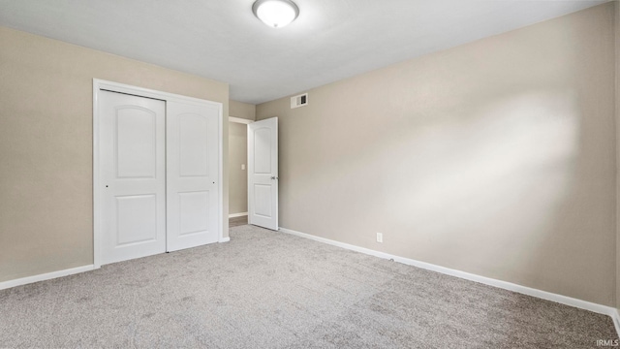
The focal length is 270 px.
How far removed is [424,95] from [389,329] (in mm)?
2475

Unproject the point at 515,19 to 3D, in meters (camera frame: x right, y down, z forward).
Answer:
(1.82, -1.36, 2.37)

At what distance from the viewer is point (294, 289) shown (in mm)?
2549

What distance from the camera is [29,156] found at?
2.66 m

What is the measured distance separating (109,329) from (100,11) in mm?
2525

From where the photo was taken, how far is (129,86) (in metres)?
3.25

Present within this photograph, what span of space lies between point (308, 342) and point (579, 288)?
7.58 ft

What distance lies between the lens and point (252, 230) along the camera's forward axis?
495cm

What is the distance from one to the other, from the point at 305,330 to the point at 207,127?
10.3 ft

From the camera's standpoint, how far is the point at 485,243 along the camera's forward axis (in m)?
2.70

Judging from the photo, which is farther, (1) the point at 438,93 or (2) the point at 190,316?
(1) the point at 438,93

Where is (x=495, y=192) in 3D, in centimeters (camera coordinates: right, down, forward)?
(183, 18, 264)

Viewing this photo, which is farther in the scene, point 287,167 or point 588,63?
point 287,167

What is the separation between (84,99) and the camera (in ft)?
9.71

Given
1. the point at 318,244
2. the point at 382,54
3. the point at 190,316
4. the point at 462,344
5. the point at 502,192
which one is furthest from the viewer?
the point at 318,244

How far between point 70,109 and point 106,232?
1.41 m

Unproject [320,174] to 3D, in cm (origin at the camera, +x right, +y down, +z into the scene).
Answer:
(16, 1, 429)

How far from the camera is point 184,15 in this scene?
2.32 meters

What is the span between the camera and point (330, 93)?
4105mm

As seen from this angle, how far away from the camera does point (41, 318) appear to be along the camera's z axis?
2.03 metres

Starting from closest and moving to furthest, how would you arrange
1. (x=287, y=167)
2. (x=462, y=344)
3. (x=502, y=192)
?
1. (x=462, y=344)
2. (x=502, y=192)
3. (x=287, y=167)

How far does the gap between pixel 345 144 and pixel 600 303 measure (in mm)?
2940

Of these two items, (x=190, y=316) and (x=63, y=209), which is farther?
(x=63, y=209)
